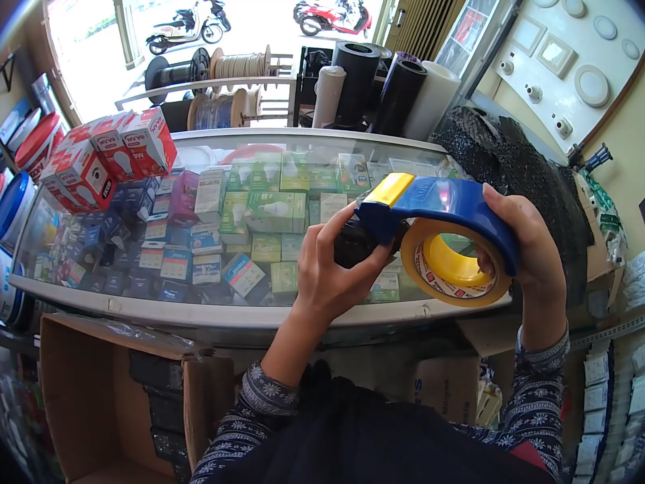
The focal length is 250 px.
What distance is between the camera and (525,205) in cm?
15.7

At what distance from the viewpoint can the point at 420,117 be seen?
119.6cm

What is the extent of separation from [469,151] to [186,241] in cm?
70.2

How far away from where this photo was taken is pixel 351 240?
0.748 feet

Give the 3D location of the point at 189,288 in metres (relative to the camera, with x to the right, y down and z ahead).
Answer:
(-0.272, 0.094, 0.452)

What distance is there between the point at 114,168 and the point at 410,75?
1.21 metres

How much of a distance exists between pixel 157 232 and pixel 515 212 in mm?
610

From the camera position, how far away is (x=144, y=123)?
0.30 metres

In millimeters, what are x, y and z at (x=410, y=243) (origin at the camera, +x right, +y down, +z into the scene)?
(75, 1, 203)

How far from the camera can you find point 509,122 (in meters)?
0.40

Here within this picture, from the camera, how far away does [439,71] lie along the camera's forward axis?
3.255 feet

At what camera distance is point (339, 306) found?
263 mm

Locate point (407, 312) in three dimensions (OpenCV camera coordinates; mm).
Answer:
(123, 103, 337)

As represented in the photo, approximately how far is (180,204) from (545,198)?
2.540 feet

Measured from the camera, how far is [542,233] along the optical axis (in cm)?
13.4

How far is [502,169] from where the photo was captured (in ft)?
1.30

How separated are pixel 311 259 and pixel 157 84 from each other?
4.595 ft
